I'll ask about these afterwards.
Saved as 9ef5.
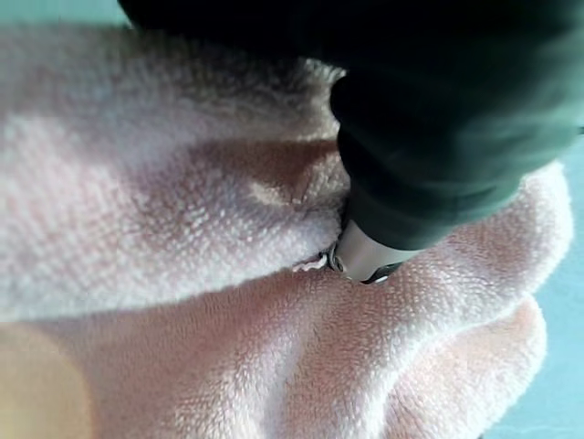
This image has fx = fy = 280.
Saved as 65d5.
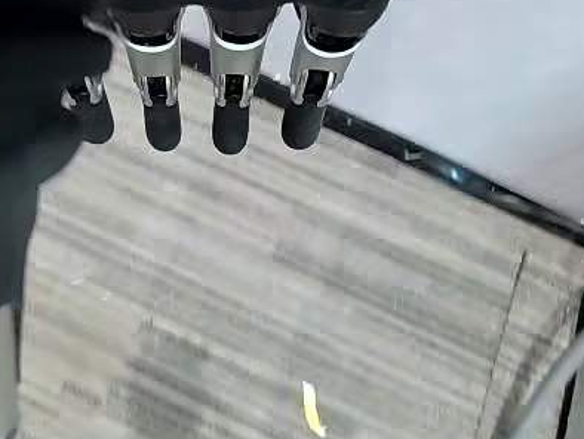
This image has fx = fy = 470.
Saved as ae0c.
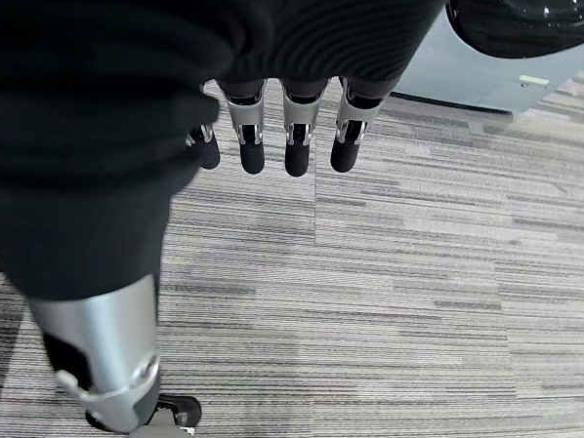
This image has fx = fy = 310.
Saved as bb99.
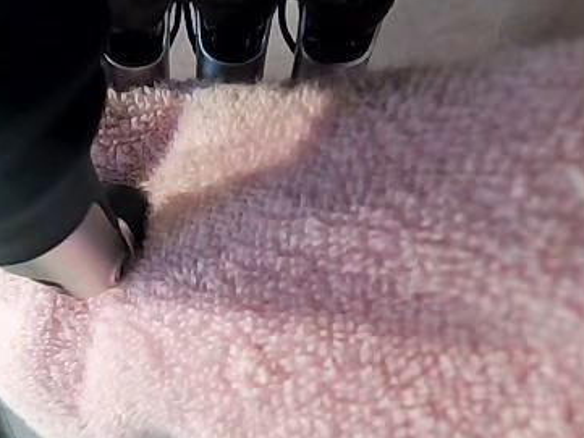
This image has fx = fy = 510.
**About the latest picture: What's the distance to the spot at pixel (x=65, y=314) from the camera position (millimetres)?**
I'd estimate 95 millimetres.

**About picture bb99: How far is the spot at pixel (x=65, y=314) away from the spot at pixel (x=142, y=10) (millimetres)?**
It comes to 61 millimetres.

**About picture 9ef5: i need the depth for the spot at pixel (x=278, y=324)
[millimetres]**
The camera is 105 millimetres from the spot at pixel (x=278, y=324).

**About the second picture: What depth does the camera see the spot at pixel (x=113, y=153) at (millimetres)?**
Close to 662 millimetres.

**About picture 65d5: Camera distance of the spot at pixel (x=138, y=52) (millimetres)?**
That's 129 millimetres.

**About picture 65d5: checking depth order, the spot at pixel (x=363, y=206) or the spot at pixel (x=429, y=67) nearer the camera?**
The spot at pixel (x=429, y=67), by the look of it.

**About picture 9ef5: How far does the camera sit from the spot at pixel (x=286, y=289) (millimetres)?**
Looks like 106 millimetres.

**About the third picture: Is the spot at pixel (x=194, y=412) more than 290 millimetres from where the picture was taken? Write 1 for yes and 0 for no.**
1

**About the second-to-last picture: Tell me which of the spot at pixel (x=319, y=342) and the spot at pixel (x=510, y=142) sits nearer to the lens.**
That's the spot at pixel (x=319, y=342).

